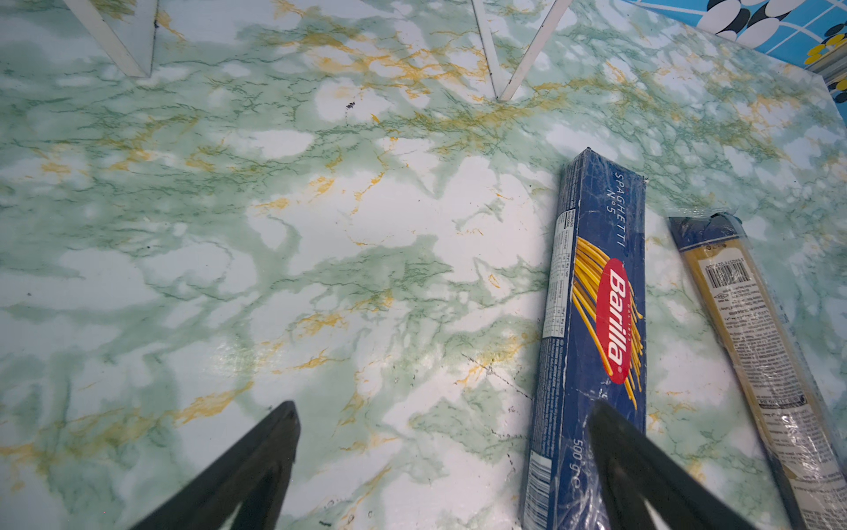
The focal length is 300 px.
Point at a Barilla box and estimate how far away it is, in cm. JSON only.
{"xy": [592, 361], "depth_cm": 19.4}
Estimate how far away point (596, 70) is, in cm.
35.1
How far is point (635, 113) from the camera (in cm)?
34.7
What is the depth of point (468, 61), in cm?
29.5
